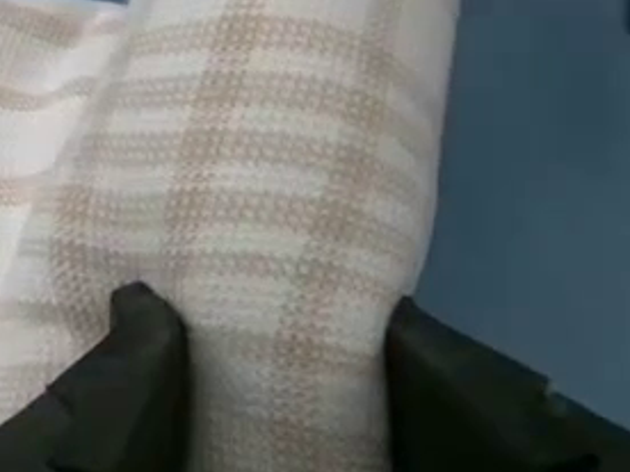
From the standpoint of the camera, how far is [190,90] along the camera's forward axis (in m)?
0.112

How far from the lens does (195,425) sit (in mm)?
97

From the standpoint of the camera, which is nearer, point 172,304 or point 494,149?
point 172,304

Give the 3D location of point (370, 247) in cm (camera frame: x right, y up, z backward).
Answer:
(0.7, -0.2, -10.4)

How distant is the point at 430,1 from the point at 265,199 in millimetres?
47

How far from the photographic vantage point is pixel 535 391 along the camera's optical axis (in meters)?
0.080

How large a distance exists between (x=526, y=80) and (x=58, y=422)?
12.5 centimetres

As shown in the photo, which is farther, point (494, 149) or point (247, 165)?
point (494, 149)

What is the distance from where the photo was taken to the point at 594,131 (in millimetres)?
156

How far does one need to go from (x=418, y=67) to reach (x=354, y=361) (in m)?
0.050

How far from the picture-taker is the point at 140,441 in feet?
0.225

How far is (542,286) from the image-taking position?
14.3 centimetres

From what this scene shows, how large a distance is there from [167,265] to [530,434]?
5.5 cm

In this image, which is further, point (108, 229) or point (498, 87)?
point (498, 87)

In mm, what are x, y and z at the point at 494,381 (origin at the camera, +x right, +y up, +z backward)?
(18, -15, -81)

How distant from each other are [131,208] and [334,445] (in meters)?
0.045

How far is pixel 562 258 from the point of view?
0.478 ft

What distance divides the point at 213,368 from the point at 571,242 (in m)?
0.080

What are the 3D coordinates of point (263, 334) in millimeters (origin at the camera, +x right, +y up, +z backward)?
(-7, -13, -96)

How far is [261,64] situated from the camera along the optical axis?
0.111m

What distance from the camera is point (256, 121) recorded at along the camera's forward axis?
0.108 metres
